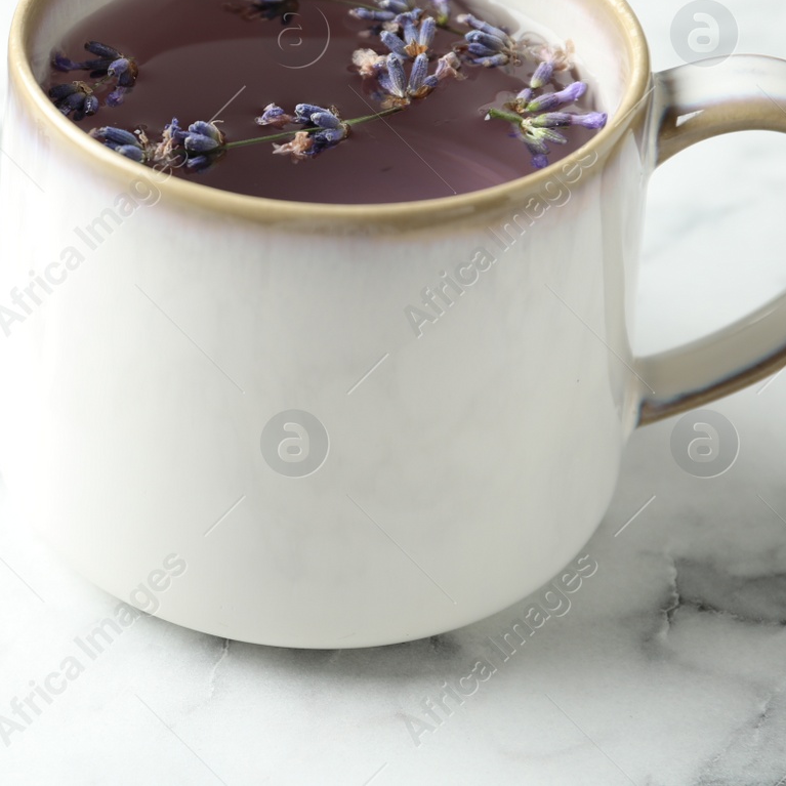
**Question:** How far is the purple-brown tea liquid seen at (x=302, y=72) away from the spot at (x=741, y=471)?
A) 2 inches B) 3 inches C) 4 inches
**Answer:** C

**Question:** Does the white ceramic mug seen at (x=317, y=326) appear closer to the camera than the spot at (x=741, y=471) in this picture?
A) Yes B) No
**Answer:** A

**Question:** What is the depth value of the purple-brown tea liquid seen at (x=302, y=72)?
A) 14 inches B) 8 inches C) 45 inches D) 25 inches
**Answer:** A

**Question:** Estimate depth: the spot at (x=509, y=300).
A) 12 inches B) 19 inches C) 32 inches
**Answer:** A

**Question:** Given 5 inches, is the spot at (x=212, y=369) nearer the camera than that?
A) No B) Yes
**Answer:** A

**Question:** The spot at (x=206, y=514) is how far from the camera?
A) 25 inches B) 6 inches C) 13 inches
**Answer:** C

